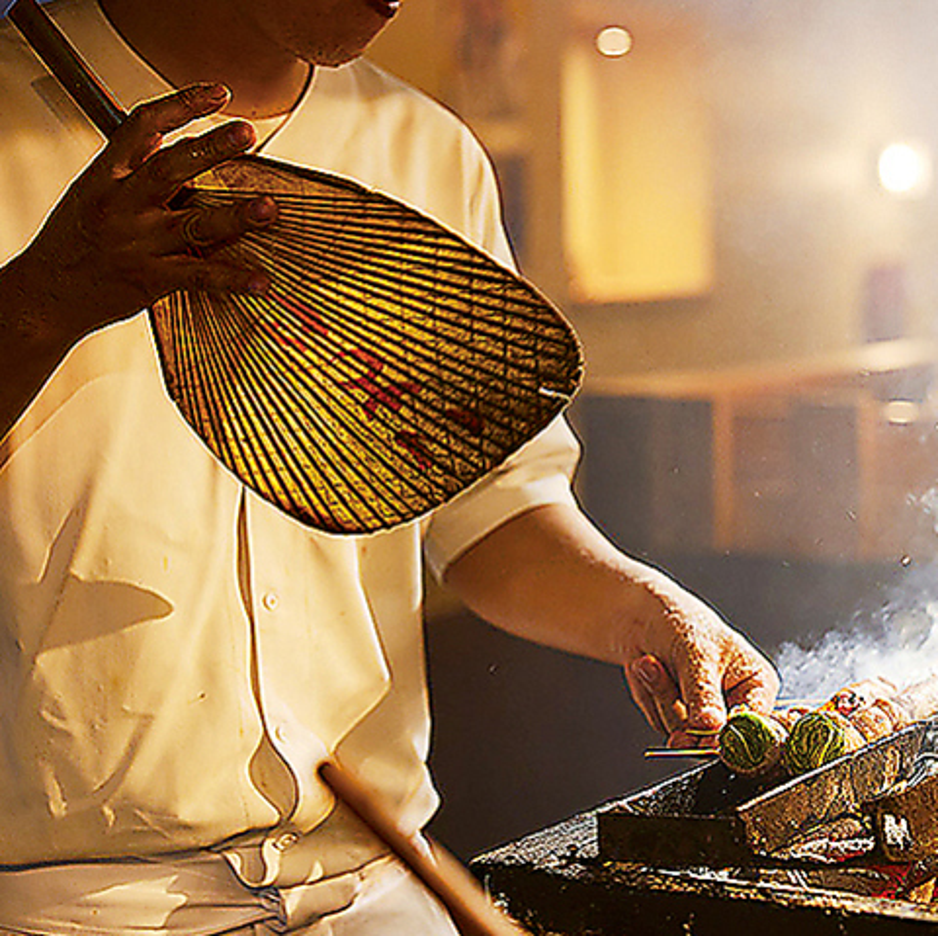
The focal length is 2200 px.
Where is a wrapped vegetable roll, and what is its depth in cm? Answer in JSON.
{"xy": [751, 743], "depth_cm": 166.2}
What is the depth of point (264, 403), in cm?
169.5
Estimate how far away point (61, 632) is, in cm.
175.6
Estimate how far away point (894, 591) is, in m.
2.207
